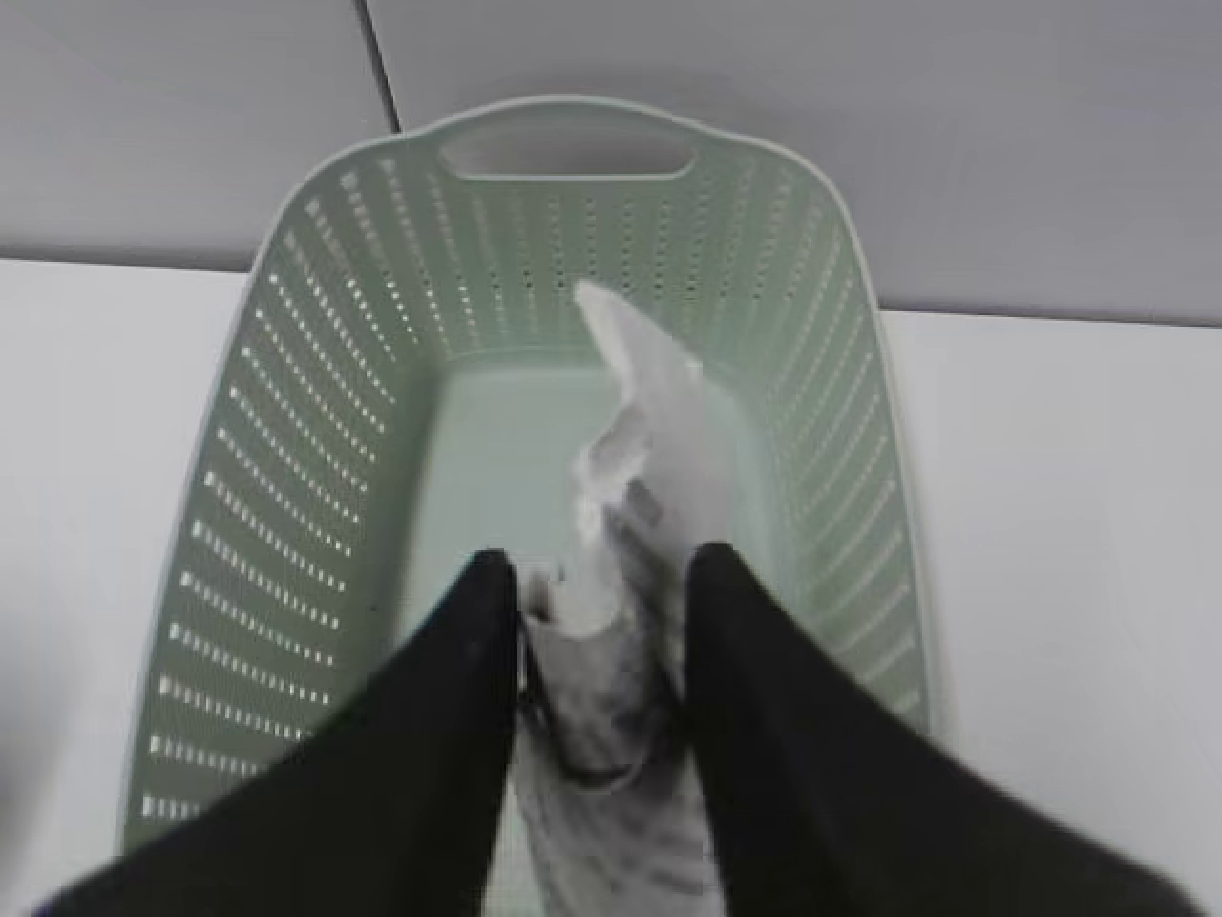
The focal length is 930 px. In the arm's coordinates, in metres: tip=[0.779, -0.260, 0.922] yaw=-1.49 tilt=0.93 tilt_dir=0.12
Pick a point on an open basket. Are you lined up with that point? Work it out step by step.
Open basket: at (306, 342)
Going straight down, the gripper lands at: (621, 783)
Error right in the image ≈ -0.079 m
Error up in the image ≈ 0.101 m
Image right, in the arm's axes = (cos(yaw), sin(yaw)) = (cos(-1.49), sin(-1.49)) = (0.081, -0.997)
Image up, in the arm's axes = (-sin(yaw), cos(yaw)) = (0.997, 0.081)
Move = error right × image right + error up × image up = -0.079 × (0.081, -0.997) + 0.101 × (0.997, 0.081) = (0.094, 0.087) m
New position = tip + move = (0.779, -0.260) + (0.094, 0.087) = (0.873, -0.173) m
Distance to move = √(0.094² + 0.087²) = 0.128 m
Lined up (within 0.02 m)? 0.128 ≥ 0.02, so no
